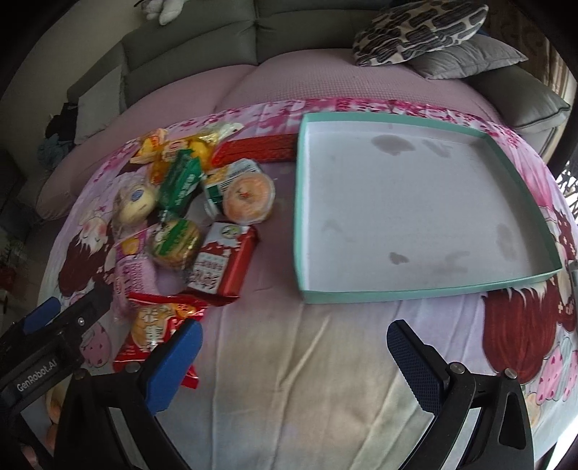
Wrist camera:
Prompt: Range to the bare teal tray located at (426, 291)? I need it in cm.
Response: 14.1 cm

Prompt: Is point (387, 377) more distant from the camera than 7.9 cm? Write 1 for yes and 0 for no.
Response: 1

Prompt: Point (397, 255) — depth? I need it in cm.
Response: 17.0 cm

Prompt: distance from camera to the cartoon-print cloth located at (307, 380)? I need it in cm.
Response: 13.8 cm

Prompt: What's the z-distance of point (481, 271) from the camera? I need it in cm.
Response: 14.8 cm

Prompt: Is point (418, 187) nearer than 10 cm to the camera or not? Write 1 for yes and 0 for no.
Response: 0

